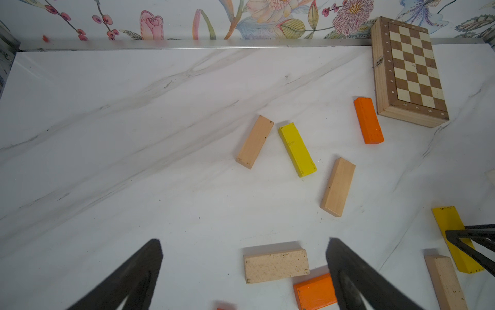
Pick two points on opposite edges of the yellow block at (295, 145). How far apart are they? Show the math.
Actual span ≈ 8.7 cm
Opposite edges: (286, 125), (308, 174)
Span in pixels = √((308 − 286)² + (174 − 125)²) = 54 px
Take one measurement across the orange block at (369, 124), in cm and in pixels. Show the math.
Actual span ≈ 9.0 cm
Opposite edges: (362, 97), (375, 143)
Span in pixels = √((375 − 362)² + (143 − 97)²) = 48 px
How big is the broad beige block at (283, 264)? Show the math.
Actual span ≈ 8.8 cm
Opposite edges: (244, 270), (308, 261)
Span in pixels = √((308 − 244)² + (270 − 261)²) = 65 px
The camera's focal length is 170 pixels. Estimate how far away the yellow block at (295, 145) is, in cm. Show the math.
Distance = focal length × actual span / span in pixels = 170 × 8.7 / 54 = 27.4 cm
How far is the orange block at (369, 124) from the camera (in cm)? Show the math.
Distance = focal length × actual span / span in pixels = 170 × 9.0 / 48 = 31.9 cm
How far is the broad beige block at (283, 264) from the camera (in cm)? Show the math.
Distance = focal length × actual span / span in pixels = 170 × 8.8 / 65 = 23.0 cm
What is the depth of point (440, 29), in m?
0.472
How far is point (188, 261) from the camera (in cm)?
24.0
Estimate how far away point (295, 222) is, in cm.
27.1
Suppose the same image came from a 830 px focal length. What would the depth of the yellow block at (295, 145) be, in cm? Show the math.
Distance = focal length × actual span / span in pixels = 830 × 8.7 / 54 = 133.7 cm
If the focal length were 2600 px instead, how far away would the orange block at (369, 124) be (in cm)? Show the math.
Distance = focal length × actual span / span in pixels = 2600 × 9.0 / 48 = 487.5 cm
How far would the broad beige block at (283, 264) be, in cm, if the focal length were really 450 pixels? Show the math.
Distance = focal length × actual span / span in pixels = 450 × 8.8 / 65 = 60.9 cm
